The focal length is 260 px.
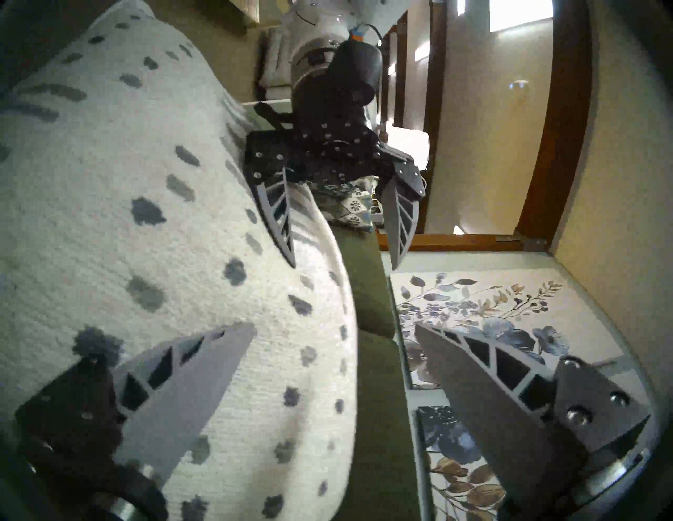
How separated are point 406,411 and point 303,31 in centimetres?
83.1

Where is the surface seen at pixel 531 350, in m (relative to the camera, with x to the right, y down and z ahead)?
(0.974, 0.448, 1.108)

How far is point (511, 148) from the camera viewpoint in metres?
2.353

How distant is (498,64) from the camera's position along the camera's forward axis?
2377 millimetres

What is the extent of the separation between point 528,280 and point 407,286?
82.2 cm

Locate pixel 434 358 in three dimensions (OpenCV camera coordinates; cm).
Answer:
(3.8, 3.7, 9.2)

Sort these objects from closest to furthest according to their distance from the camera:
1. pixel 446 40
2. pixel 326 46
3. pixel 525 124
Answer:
1. pixel 326 46
2. pixel 525 124
3. pixel 446 40

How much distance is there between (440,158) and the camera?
172.14 inches

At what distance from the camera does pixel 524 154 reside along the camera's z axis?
2.150 m

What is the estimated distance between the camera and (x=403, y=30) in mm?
4722

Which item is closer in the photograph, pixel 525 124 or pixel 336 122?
pixel 336 122

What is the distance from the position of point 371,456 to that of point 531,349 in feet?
3.501

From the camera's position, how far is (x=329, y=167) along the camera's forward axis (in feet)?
0.695

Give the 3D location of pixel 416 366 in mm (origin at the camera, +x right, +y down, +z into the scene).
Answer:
(386, 493, 1129)

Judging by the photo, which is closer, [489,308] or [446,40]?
[489,308]

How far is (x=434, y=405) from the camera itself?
0.973 m

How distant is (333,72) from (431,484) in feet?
3.616

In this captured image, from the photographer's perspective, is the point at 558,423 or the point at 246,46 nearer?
the point at 558,423

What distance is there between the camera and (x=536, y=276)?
1.570m

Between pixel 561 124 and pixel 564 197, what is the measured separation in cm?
56.0

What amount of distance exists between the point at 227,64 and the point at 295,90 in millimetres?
1797

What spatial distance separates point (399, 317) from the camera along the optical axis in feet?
4.540

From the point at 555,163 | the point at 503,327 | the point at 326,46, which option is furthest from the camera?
the point at 555,163
